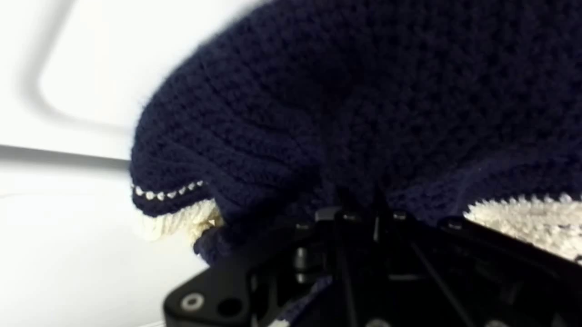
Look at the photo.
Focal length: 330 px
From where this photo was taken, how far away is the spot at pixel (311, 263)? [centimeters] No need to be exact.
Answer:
Approx. 12 centimeters.
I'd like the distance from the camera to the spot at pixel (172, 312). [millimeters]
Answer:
Approx. 81 millimeters.
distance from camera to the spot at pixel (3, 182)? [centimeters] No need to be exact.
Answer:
Approx. 21 centimeters.
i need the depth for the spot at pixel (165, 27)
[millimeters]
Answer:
Approx. 156 millimeters.
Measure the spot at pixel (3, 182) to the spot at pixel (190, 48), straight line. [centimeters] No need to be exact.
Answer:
Approx. 15 centimeters.
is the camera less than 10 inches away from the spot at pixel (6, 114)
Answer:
Yes.
